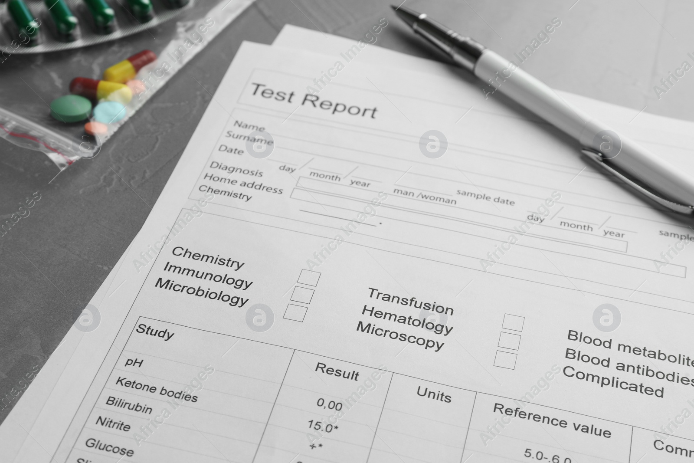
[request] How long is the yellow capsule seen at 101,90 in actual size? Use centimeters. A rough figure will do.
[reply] 2
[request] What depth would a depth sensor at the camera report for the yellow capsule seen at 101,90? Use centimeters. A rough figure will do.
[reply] 20
